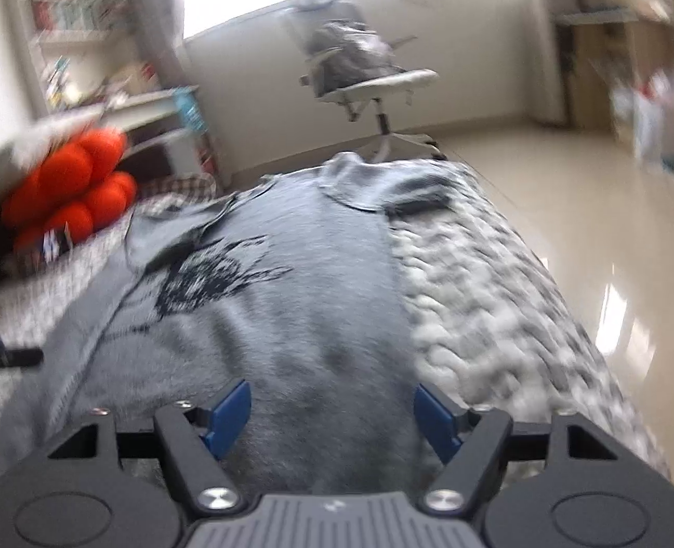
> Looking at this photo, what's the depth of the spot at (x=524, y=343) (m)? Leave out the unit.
0.18
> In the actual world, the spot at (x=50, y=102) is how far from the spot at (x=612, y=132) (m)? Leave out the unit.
2.92
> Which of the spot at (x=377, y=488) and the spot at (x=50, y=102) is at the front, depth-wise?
spot at (x=377, y=488)
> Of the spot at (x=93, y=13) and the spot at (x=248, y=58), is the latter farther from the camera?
Yes.
